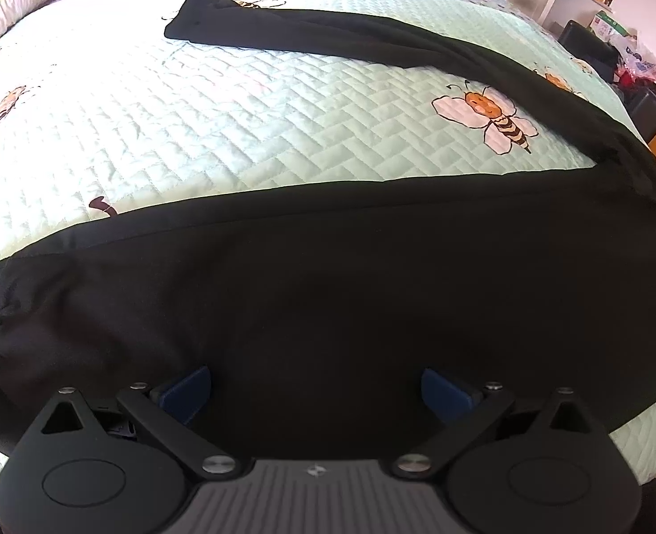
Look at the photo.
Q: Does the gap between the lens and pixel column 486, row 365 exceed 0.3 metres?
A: No.
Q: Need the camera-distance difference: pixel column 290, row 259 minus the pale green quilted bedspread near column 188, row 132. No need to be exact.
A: -0.04 metres.
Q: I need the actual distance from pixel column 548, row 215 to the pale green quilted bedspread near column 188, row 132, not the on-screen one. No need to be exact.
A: 0.28 metres.
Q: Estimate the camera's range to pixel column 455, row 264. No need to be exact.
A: 0.18 metres.
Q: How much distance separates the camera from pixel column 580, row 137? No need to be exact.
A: 0.30 metres.
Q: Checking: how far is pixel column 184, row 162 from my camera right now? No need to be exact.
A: 0.19 metres.
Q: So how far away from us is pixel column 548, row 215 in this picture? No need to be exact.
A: 0.22 metres.
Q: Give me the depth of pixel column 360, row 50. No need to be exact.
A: 0.28 metres.
